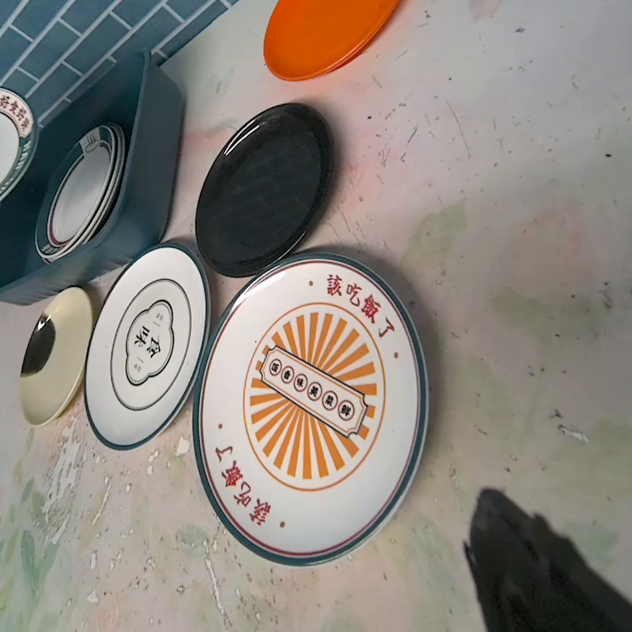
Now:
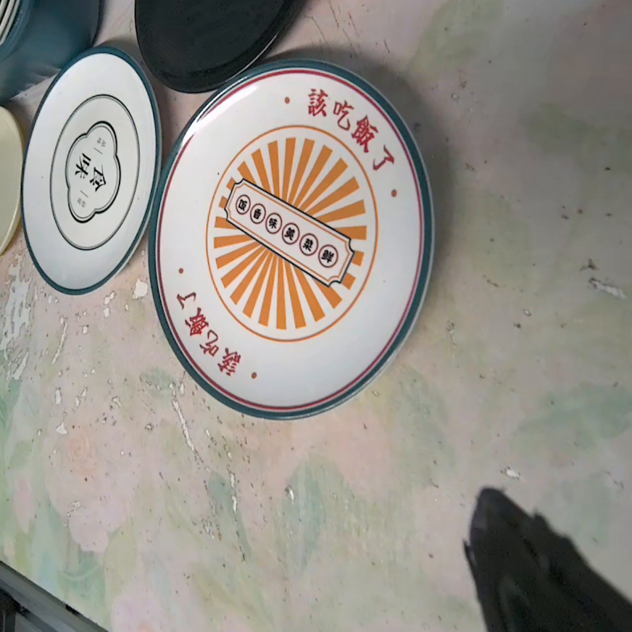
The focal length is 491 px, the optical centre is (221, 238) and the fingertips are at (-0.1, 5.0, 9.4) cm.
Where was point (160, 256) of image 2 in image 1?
[203, 412]
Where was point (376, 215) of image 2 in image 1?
[383, 374]
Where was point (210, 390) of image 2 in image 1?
[242, 539]
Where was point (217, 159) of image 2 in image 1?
[255, 330]
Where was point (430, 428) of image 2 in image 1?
[444, 575]
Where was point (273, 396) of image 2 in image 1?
[299, 543]
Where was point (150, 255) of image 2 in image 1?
[194, 412]
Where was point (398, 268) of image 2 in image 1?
[403, 418]
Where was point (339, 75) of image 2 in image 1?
[350, 264]
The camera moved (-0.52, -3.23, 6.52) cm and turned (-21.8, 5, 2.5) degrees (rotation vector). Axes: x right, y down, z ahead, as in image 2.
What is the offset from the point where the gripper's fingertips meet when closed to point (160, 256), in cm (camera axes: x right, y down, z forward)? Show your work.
Match in image 1: (203, 412)
Lens distortion: small, but non-square pixels can throw off triangulation
Estimated depth ≈ 32.7 cm
Right of the camera = (x − centre x) × depth ÷ focal length = (160 − 221) × 32.7 ÷ 491 = -4.1 cm
Down from the camera = (y − centre y) × depth ÷ focal length = (256 − 238) × 32.7 ÷ 491 = 1.2 cm
Offset = (right, down, depth) − fingertips = (-4.1, 1.2, 32.7) − (-0.1, 5.0, 9.4) = (-4.0, -3.8, 23.3) cm
If I closed now, would that point be between the fingertips? no
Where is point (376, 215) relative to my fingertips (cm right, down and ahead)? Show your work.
Match in image 1: (383, 374)
Lens distortion: small
Without the rotation = (383, 374) rotated by (21.8, -5, -2.5) degrees = (334, 177)
Disparity in x = 334 − 376 = -42 px
Pixels from centre = 334 − 221 = 113 px
Depth = (focal length × move right − pixels from centre × move ahead) ÷ disparity = (491 × (-0.52) − 113 × 6.52) ÷ (-42) = (-255.32 − 736.76) ÷ (-42) = -992.08 ÷ (-42) = 23.6 cm
Right of the camera = (x − centre x) × depth ÷ focal length = (376 − 221) × 23.6 ÷ 491 = 7.5 cm
Down from the camera = (y − centre y) × depth ÷ focal length = (215 − 238) × 23.6 ÷ 491 = -1.1 cm
Offset = (right, down, depth) − fingertips = (7.5, -1.1, 23.6) − (-0.1, 5.0, 9.4) = (7.6, -6.1, 14.2) cm
If I closed now, would that point be between the fingertips? no
